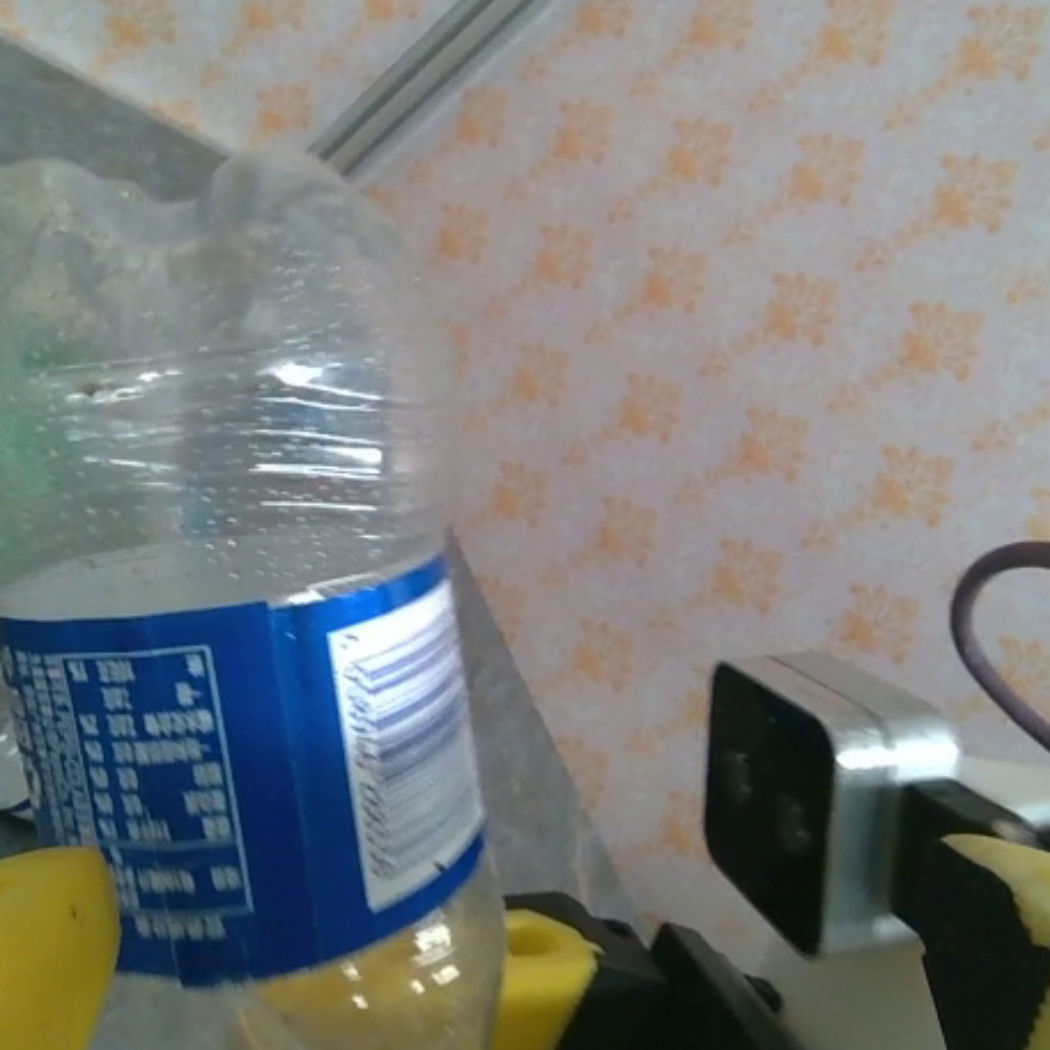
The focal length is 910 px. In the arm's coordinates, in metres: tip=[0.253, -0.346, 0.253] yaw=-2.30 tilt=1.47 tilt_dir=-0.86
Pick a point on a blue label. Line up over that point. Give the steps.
Blue label: pixel (267, 763)
Spot straight below the gripper: (376, 951)
Gap right in the image ≈ -0.025 m
Gap up in the image ≈ 0.007 m
Image right, in the arm's axes = (cos(yaw), sin(yaw)) = (cos(-2.30), sin(-2.30)) = (-0.666, -0.746)
Image up, in the arm's axes = (-sin(yaw), cos(yaw)) = (0.746, -0.666)
Move = gap right * image right + gap up * image up = -0.025 * (-0.666, -0.746) + 0.007 * (0.746, -0.666) = (0.022, 0.014) m
Goal = tip + move = (0.253, -0.346) + (0.022, 0.014) = (0.275, -0.332) m
Distance to move = sqrt(0.022^2 + 0.014^2) = 0.026 m
Lined up before moving (within 0.02 m)? 0.026 >= 0.02, so no
